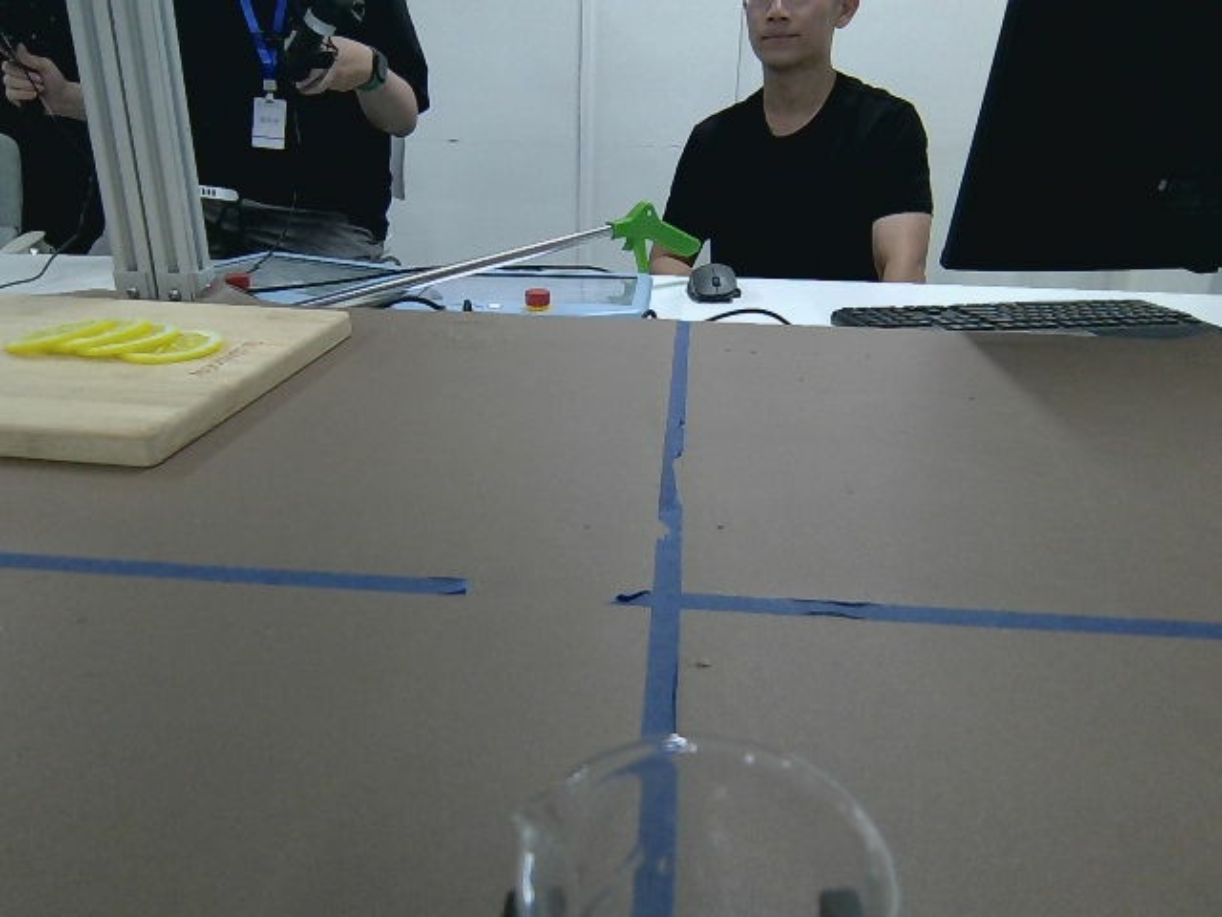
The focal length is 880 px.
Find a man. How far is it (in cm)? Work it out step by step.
Position in the image: (804, 180)
Endpoints: (690, 135), (925, 142)
Apparent span = √((925 − 690)² + (142 − 135)²) = 235 px
Actual span ≈ 43.5 cm
Distance from the camera = focal length × actual span / apparent span = 880 × 43.5 / 235 = 162.9 cm
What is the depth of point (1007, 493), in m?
0.41
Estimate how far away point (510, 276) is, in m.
1.17
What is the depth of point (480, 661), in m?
0.28
